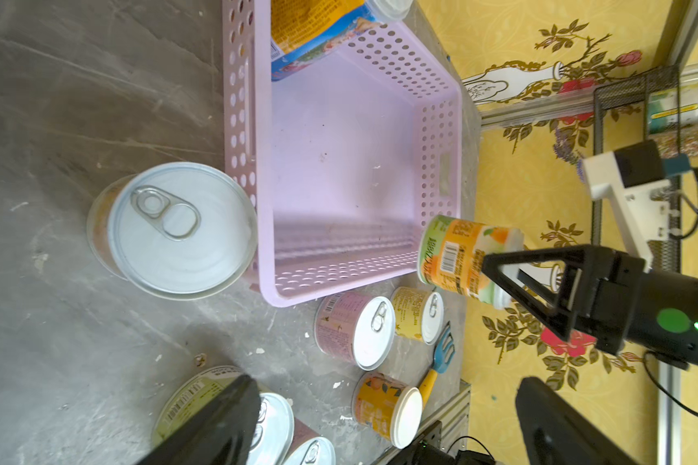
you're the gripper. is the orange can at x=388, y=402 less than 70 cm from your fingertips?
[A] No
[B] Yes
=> [B]
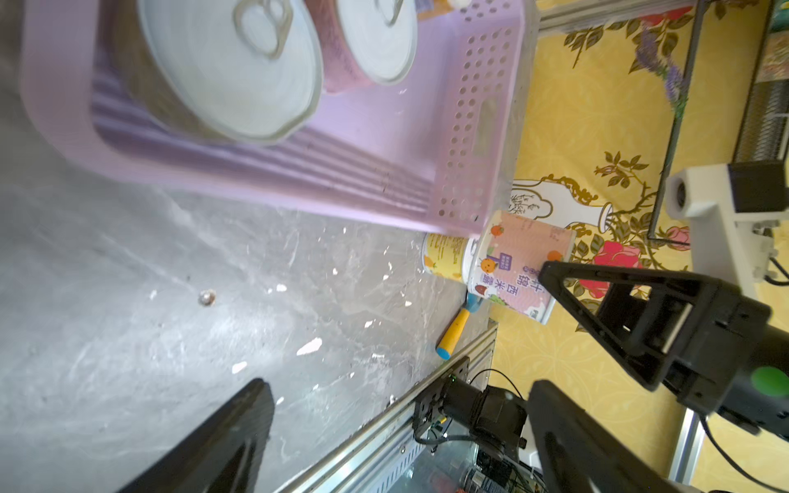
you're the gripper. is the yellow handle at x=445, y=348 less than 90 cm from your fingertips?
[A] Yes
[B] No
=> [A]
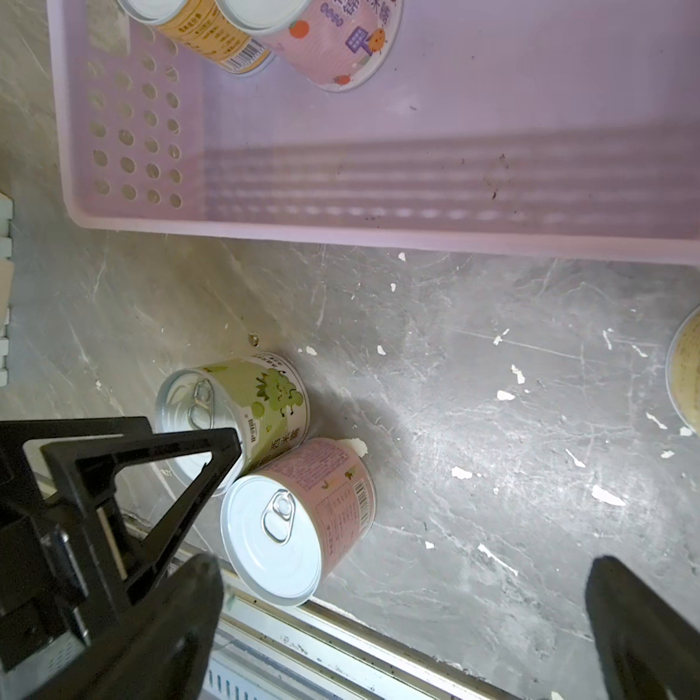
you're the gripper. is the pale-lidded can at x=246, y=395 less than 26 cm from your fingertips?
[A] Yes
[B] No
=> [A]
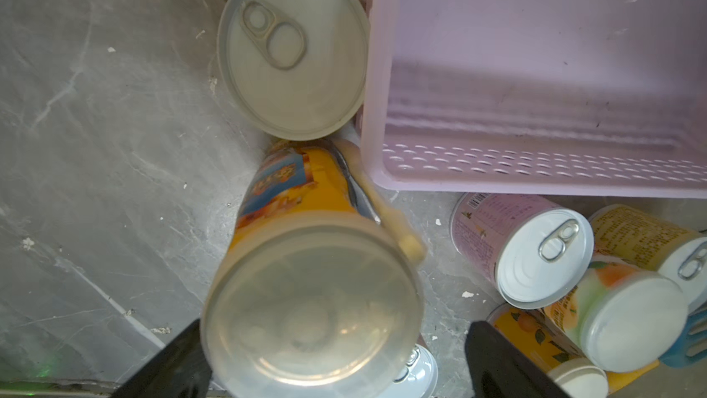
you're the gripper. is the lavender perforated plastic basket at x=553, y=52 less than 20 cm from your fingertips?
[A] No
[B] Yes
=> [A]
